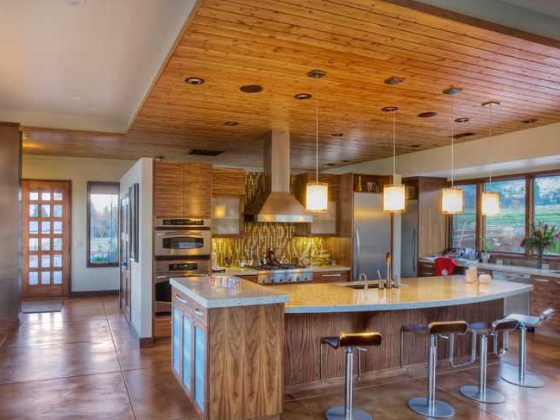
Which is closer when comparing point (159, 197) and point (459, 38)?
point (459, 38)

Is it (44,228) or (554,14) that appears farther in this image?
(44,228)

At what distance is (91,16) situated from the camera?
10.1ft

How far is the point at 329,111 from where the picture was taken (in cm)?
488

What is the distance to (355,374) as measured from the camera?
4.00 metres

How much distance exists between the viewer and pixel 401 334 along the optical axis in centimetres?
422

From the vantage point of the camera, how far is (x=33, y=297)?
7663mm

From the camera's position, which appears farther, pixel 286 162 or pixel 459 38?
pixel 286 162

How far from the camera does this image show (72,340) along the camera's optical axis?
505 cm

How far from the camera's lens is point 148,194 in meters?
5.18

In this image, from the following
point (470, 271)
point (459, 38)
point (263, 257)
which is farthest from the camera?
point (263, 257)

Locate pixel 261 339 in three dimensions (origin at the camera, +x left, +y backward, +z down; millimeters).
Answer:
(154, -3093, 987)

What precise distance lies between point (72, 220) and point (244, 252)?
3.79m

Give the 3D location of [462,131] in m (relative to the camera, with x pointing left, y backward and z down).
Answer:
(-2.54, -6.10, -1.10)

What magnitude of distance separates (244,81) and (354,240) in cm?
412

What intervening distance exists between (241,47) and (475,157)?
493 centimetres

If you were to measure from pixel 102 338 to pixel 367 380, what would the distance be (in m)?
3.39

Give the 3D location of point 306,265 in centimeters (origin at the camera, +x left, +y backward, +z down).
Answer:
(-43, -713, 96)

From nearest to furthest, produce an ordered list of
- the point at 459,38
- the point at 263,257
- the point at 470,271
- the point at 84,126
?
1. the point at 459,38
2. the point at 470,271
3. the point at 84,126
4. the point at 263,257

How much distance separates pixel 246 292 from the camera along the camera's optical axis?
3.16m

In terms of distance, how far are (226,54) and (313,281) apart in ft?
14.3

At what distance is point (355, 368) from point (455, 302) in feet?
3.67

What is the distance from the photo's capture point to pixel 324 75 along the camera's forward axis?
3701 mm
